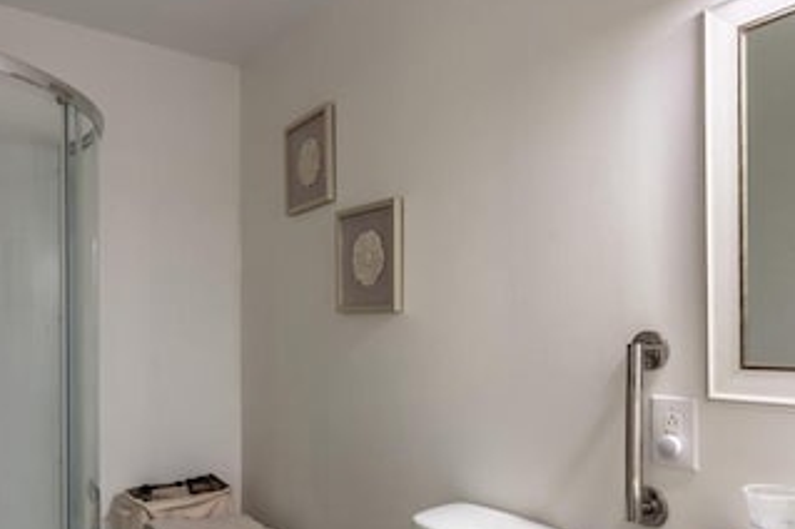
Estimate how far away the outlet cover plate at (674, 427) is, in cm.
121.3
